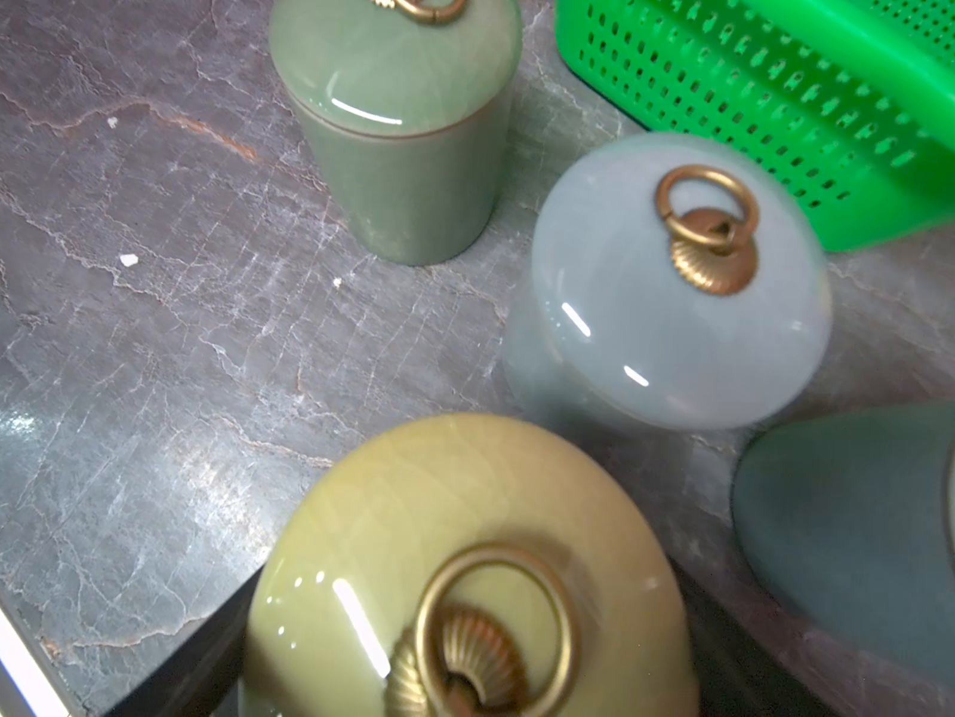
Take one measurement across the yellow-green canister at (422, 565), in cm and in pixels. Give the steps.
Actual size ≈ 7.3 cm
Edges: (265, 565), (669, 565)
Size in pixels = 669 - 265 = 404 px
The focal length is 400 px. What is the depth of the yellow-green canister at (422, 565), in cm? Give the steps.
Depth = focal length × actual size / size in pixels = 400 × 7.3 / 404 = 7.2 cm
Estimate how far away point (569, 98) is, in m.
0.230
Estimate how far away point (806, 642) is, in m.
0.163
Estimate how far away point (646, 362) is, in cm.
9.6
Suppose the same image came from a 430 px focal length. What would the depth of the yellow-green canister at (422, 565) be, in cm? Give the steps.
Depth = focal length × actual size / size in pixels = 430 × 7.3 / 404 = 7.8 cm
